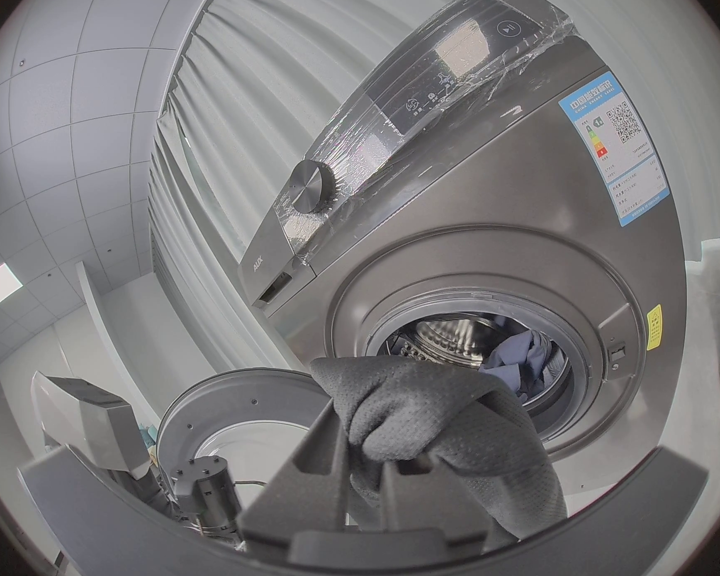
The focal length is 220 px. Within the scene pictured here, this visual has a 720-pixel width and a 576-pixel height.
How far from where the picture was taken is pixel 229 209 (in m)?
1.145

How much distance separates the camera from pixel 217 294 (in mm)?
1495

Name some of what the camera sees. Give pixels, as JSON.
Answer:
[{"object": "dark grey garment", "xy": [434, 416]}]

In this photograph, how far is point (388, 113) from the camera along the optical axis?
0.152m

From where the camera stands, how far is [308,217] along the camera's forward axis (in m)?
0.240

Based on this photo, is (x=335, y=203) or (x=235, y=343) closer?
(x=335, y=203)

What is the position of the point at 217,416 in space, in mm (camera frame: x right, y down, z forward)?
(-230, 212, 283)

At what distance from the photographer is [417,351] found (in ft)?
2.055

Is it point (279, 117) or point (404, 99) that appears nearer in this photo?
point (404, 99)

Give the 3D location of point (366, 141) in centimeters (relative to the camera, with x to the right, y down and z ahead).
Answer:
(0.6, -13.3, 17.2)

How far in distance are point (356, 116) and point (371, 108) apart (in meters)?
0.018

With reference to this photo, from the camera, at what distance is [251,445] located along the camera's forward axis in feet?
0.940

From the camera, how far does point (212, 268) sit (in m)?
1.335

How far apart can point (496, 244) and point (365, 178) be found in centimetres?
13.3

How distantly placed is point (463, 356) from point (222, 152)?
5.092 feet

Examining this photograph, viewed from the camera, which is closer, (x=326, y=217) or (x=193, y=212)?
(x=326, y=217)

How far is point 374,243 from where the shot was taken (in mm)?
221

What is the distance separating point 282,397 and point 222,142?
4.583 ft
